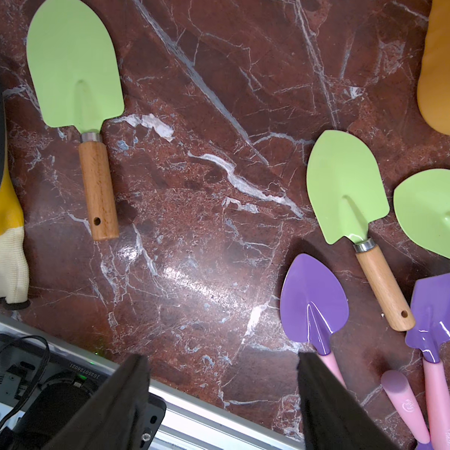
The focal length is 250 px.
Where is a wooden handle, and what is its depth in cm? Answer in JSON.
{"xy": [92, 150], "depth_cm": 21.5}
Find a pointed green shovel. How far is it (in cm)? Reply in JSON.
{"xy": [69, 47], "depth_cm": 21.5}
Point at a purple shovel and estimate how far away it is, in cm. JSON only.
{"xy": [314, 302], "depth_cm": 26.2}
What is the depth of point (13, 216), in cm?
23.5
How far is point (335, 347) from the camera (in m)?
0.28
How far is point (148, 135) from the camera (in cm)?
23.4
